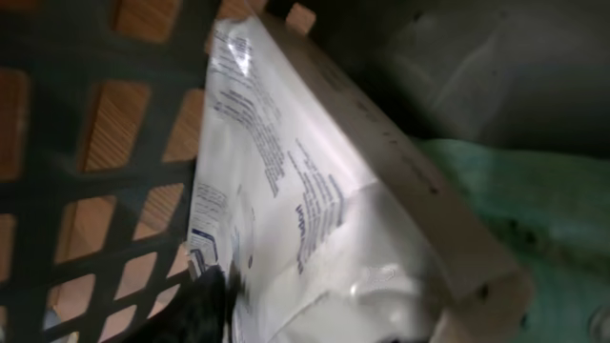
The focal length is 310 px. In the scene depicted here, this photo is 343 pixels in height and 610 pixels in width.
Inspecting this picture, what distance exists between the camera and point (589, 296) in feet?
0.251

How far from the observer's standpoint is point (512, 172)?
0.084 metres

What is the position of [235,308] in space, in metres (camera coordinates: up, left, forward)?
(-0.038, 0.019, 0.086)

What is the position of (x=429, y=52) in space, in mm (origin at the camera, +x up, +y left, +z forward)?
(37, -38, 95)

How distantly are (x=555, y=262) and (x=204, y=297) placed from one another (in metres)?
0.089

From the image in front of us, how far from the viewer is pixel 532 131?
0.085 m

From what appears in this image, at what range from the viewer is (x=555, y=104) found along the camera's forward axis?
8.2 centimetres

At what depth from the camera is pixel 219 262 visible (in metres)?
0.113

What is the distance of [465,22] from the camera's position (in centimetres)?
8.9

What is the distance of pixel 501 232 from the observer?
0.083 metres

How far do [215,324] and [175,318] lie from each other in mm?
14

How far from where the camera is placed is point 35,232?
8.2cm

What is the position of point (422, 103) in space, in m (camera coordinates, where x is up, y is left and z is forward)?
(0.022, -0.037, 0.099)

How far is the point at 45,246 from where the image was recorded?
0.085m

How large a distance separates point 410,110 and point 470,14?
0.103ft
